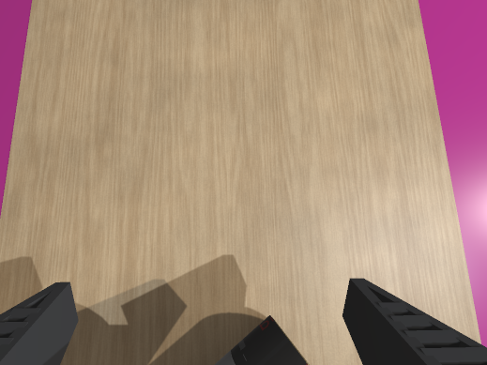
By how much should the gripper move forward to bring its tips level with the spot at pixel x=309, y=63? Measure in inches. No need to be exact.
4
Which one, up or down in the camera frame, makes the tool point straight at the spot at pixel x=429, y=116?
up
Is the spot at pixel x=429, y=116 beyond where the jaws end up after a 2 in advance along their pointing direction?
yes
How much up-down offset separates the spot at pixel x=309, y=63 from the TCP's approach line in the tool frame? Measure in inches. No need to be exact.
up 3
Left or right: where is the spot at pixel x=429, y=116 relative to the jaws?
right
